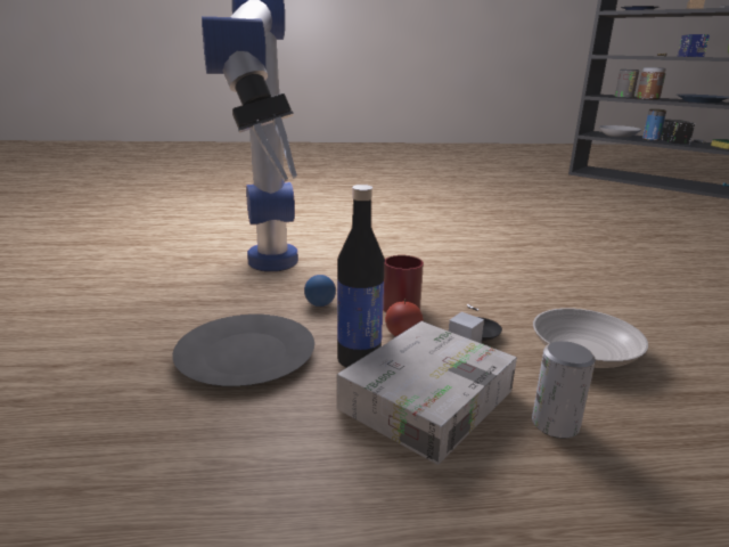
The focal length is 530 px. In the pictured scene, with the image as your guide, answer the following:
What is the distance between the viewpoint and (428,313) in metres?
1.080

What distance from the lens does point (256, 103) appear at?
0.935 meters

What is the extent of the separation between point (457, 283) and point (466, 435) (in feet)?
1.769

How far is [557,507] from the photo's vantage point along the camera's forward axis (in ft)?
2.043

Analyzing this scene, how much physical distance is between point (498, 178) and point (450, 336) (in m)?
1.569

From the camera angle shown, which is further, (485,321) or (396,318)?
(485,321)

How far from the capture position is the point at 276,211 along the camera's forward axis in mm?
1227

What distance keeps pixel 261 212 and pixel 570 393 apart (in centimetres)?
78.5

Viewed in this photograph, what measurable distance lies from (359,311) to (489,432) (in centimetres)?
26.4

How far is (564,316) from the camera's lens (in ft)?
3.333

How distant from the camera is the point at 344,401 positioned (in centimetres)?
76.8

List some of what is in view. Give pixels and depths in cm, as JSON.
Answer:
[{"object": "can", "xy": [563, 389], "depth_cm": 70.2}, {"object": "box", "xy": [426, 389], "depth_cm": 73.1}, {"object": "bottle", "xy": [360, 285], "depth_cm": 82.3}, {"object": "plate", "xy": [243, 350], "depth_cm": 92.6}]

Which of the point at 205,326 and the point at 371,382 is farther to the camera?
the point at 205,326

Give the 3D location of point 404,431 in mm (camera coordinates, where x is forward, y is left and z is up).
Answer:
(704, -54, -210)

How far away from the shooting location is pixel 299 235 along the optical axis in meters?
1.523

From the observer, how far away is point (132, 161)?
2.465 meters

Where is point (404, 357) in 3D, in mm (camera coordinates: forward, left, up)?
(807, -62, -128)

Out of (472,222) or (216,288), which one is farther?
(472,222)
